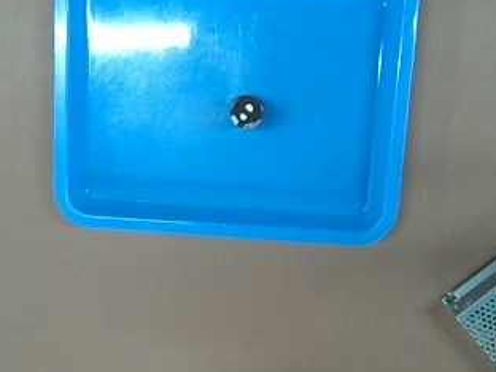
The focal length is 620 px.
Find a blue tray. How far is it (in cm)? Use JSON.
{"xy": [167, 34], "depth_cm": 59.5}
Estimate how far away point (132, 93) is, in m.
0.608
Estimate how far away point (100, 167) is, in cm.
62.3
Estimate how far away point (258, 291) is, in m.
0.639
